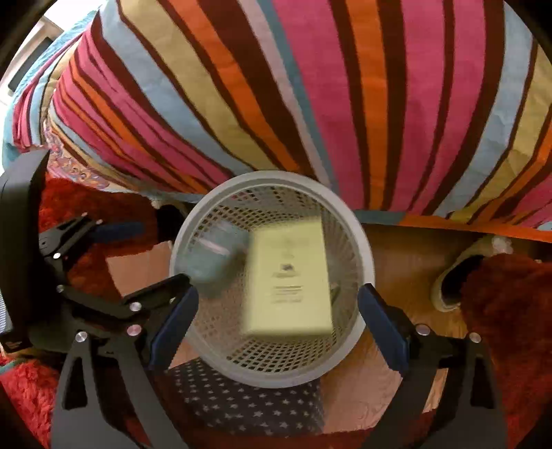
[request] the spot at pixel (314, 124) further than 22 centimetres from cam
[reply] no
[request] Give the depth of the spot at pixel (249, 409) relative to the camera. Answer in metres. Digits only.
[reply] 0.160
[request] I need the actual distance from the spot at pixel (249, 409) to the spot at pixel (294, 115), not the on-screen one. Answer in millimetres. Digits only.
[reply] 274
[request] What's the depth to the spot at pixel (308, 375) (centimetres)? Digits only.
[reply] 16.4
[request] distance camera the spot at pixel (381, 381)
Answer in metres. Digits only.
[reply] 0.315
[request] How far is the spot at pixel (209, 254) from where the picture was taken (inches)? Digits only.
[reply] 11.2
